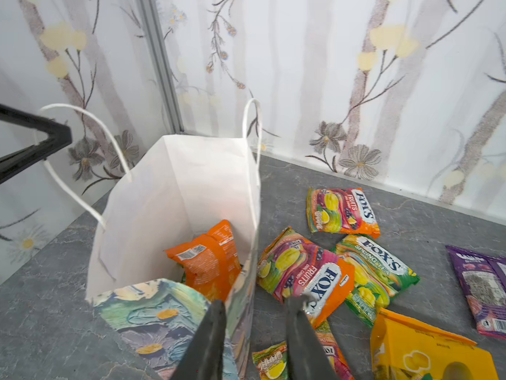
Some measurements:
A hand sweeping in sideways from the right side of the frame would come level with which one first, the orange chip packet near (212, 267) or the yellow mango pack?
the yellow mango pack
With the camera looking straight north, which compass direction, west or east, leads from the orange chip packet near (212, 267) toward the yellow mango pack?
east
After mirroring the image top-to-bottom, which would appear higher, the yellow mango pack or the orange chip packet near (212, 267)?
the yellow mango pack
